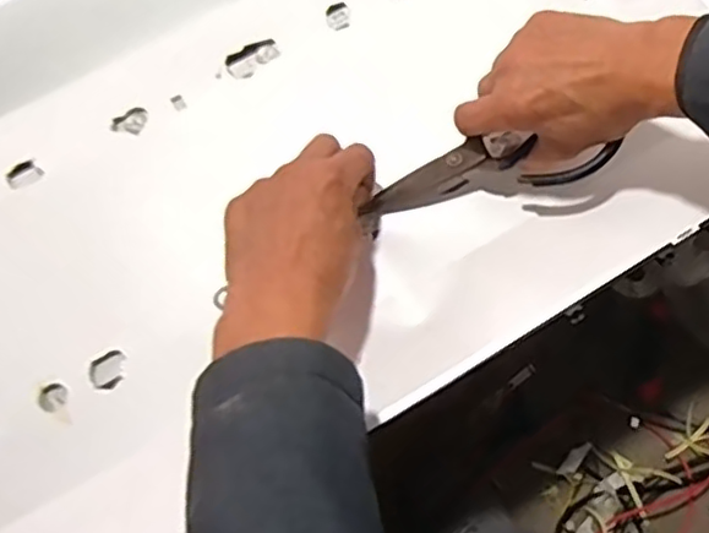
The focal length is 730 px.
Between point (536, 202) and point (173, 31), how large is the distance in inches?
11.92

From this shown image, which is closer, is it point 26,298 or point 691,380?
point 26,298

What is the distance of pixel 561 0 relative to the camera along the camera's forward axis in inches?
21.56

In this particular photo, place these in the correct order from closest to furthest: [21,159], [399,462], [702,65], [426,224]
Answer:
[702,65], [426,224], [21,159], [399,462]

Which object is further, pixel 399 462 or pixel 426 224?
pixel 399 462

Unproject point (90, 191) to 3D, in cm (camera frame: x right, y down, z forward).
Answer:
(-18.5, -5.5, 55.5)

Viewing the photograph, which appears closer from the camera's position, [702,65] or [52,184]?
[702,65]

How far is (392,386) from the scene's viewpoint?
46.7 centimetres

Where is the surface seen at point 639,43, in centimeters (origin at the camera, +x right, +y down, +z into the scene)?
(16.9, -13.2, 40.3)

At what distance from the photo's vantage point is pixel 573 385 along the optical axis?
753mm

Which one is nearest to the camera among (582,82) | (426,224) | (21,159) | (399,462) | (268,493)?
(268,493)

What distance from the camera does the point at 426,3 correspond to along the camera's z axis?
1.823 feet

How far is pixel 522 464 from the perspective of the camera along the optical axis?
2.405 feet

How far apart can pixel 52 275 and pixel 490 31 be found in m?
0.363

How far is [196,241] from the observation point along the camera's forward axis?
538 millimetres

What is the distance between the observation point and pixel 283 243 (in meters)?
0.425

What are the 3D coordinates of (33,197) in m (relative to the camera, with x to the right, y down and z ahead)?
(-0.223, -0.051, 0.558)

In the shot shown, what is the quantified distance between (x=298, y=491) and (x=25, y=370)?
26.9cm

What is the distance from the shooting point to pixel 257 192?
45.5 cm

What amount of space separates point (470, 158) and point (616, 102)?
0.110 metres

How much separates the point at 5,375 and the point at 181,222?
0.146 meters

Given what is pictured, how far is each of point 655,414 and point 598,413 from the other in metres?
0.058

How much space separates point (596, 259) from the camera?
47.1 centimetres
